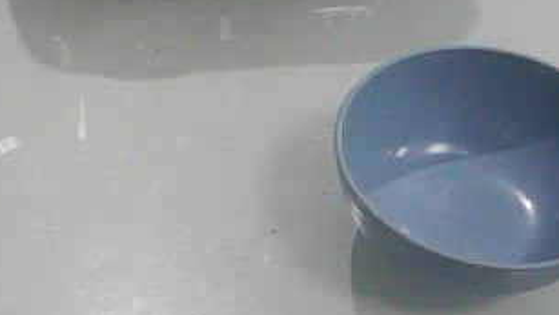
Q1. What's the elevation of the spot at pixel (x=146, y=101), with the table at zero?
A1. 0.000 meters

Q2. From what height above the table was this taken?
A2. 0.349 meters

